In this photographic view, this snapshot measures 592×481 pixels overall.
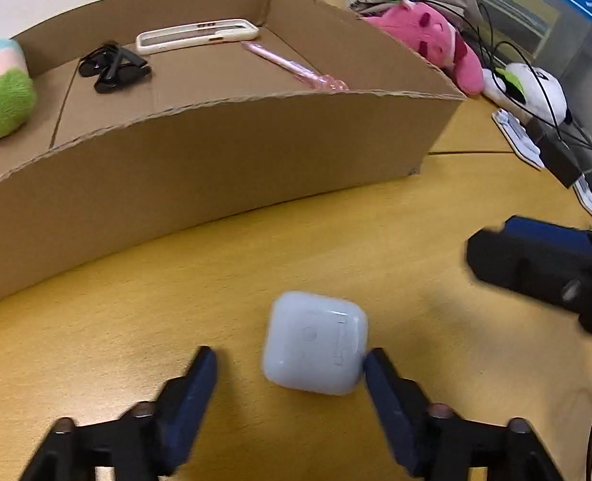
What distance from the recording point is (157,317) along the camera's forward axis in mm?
122

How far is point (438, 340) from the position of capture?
0.14m

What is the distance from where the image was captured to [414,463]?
0.06 metres

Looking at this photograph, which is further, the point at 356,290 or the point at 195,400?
the point at 356,290

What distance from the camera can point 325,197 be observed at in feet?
0.59

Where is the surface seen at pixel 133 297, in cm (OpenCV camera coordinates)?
(-7.9, 2.6, 12.5)

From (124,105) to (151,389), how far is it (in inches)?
8.61

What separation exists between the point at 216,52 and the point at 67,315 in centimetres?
29.5

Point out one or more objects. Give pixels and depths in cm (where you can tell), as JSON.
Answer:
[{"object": "clear phone case", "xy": [198, 36]}, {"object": "white earbud case", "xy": [315, 349], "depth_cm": 10.8}, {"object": "yellow table", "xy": [56, 399], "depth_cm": 8.8}, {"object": "pink pen", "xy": [295, 71], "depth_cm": 25.0}, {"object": "cardboard box", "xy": [180, 170], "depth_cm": 10.7}, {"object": "panda plush", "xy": [529, 91]}]

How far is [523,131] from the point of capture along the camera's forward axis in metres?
0.32

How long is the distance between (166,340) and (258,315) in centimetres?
4.5

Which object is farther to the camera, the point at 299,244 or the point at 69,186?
the point at 299,244

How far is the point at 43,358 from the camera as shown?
0.10 metres

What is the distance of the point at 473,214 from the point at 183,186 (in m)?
0.21

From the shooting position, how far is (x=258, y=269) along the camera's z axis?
145 mm

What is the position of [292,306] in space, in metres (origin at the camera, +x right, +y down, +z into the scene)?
(-0.002, 0.027, 0.118)

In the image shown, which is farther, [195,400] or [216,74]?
[216,74]

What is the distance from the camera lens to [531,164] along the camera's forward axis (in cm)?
30.9
